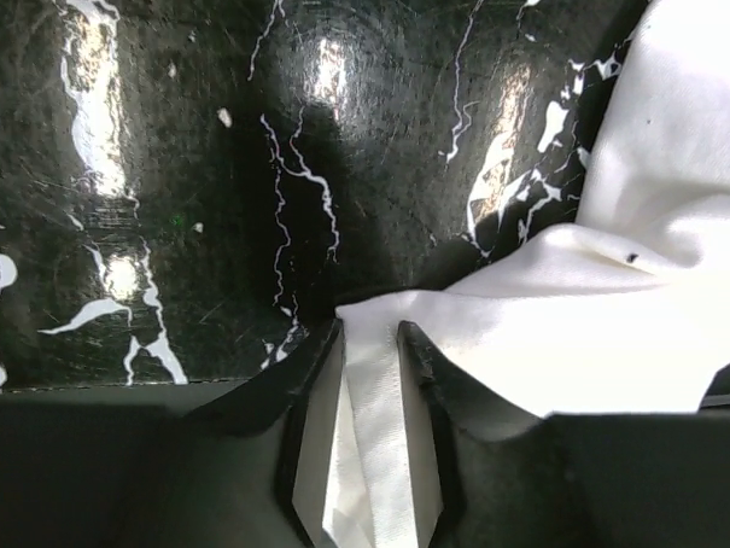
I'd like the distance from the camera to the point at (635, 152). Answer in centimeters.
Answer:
13.3
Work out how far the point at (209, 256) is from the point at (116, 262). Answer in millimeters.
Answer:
24
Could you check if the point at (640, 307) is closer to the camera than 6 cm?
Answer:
no
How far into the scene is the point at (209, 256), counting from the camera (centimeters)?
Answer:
13.2
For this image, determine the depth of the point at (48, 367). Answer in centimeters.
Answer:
13.5
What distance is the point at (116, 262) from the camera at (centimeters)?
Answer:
12.7
